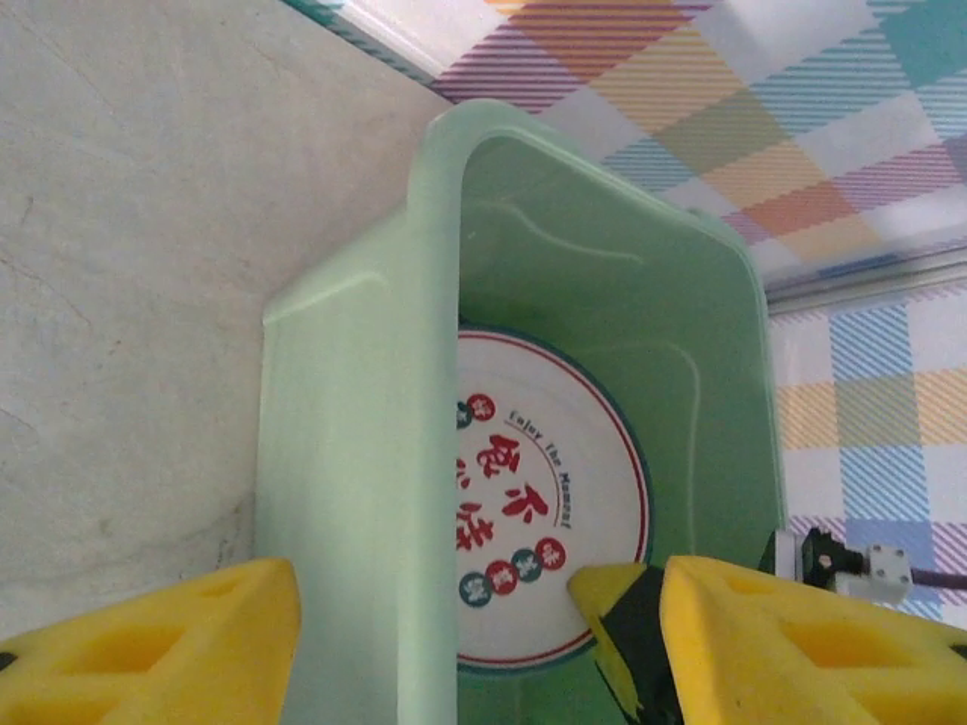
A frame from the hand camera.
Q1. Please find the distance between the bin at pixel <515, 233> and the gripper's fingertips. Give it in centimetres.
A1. 23.1 cm

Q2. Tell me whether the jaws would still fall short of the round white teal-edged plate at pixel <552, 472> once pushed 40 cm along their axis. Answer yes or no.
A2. no

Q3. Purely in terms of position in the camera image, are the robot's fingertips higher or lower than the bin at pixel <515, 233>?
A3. lower

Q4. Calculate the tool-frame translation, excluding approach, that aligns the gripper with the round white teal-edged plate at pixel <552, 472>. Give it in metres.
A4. 0.041 m to the right, then 0.119 m down

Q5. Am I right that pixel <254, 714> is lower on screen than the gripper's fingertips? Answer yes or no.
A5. yes

